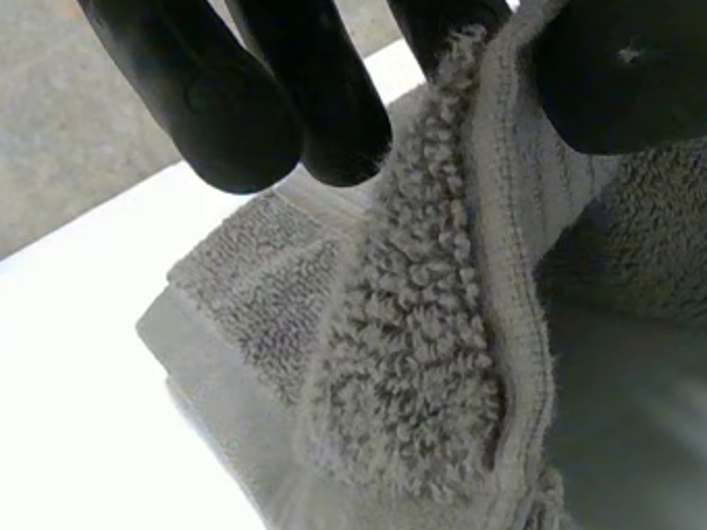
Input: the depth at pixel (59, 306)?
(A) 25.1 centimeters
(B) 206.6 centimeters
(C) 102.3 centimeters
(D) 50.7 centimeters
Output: (D) 50.7 centimeters
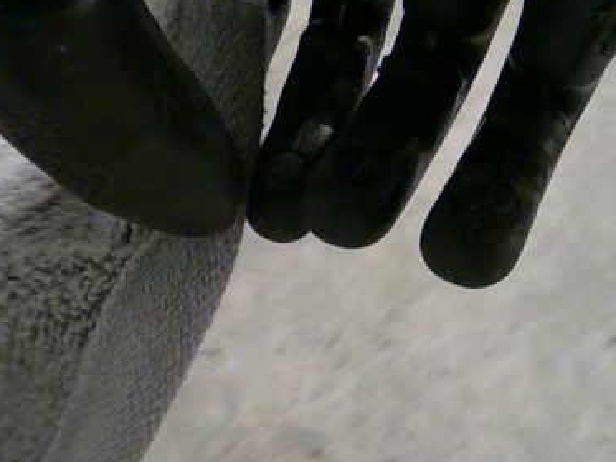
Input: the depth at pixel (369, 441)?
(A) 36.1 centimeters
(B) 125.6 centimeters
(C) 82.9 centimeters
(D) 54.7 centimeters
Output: (D) 54.7 centimeters
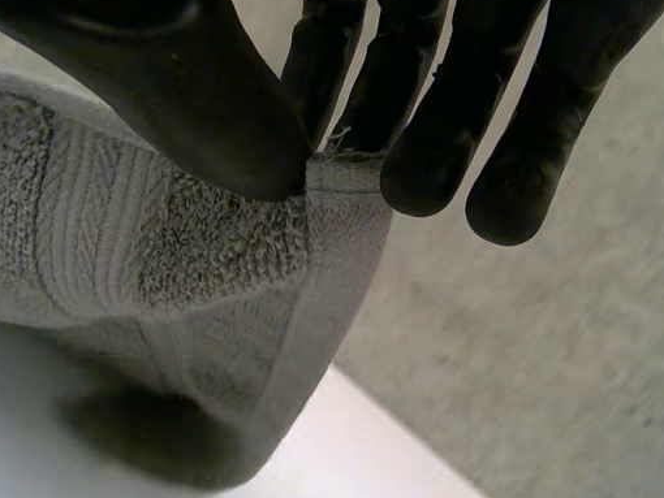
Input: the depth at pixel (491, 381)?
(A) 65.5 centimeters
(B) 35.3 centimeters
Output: (A) 65.5 centimeters
